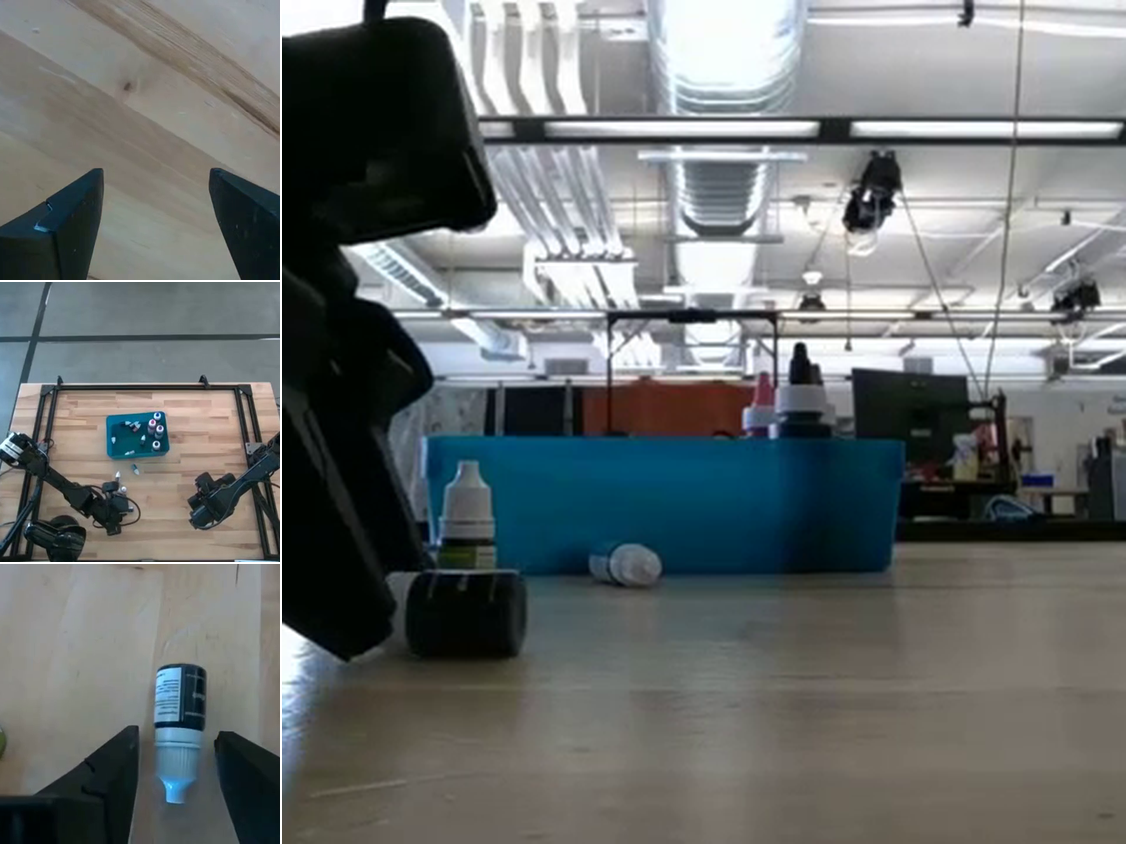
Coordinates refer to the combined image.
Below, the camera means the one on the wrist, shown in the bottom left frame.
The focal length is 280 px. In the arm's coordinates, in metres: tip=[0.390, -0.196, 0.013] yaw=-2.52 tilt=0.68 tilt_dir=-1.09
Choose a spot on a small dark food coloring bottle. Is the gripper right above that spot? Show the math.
Small dark food coloring bottle: at (178, 705)
Where the gripper would land: (179, 739)
Gap right in the image: about -0.002 m
Gap up in the image: about 0.010 m
Image right, in the arm's axes = (cos(yaw), sin(yaw)) = (cos(-2.52), sin(-2.52)) = (-0.813, -0.582)
Image up, in the arm's axes = (-sin(yaw), cos(yaw)) = (0.582, -0.813)
Move = gap right * image right + gap up * image up = -0.002 * (-0.813, -0.582) + 0.010 * (0.582, -0.813) = (0.007, -0.007) m
Goal = tip + move = (0.390, -0.196) + (0.007, -0.007) = (0.397, -0.203) m
Distance to move = sqrt(0.007^2 + (-0.007)^2) = 0.010 m
Lined up (within 0.02 m)? 0.010 < 0.02, so yes
